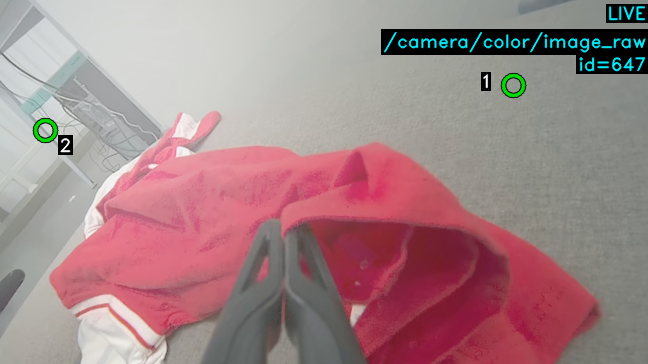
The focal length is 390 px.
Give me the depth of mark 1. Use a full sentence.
The depth of mark 1 is 27.9 centimetres.
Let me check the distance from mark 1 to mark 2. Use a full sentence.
The actual distance between mark 1 and mark 2 is close to 175.7 centimetres.
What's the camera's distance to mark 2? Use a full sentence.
The estimated depth of mark 2 from the camera is 148.6 centimetres.
